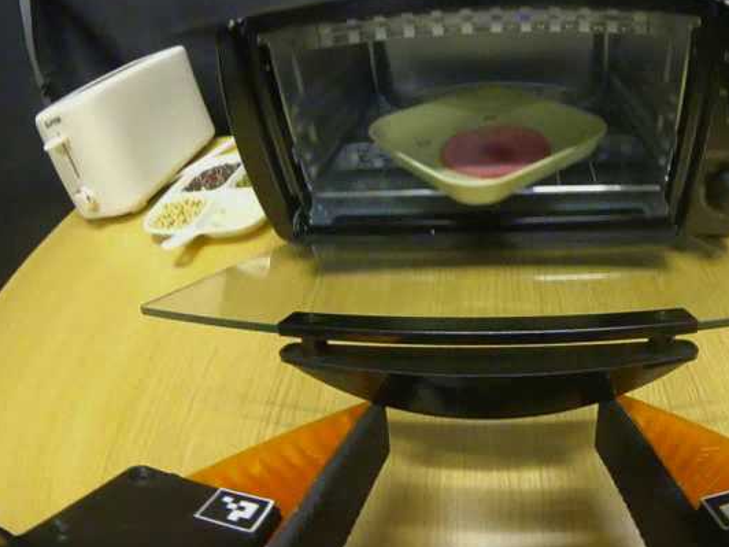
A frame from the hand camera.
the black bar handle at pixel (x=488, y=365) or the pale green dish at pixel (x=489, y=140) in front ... the black bar handle
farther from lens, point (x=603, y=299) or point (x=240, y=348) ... point (x=240, y=348)
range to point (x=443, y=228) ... 0.27 metres
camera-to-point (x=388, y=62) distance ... 0.39 metres
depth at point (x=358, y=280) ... 0.30 metres
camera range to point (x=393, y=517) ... 0.17 metres
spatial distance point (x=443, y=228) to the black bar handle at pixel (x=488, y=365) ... 0.18 metres
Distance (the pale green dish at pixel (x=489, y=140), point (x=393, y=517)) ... 0.27 metres
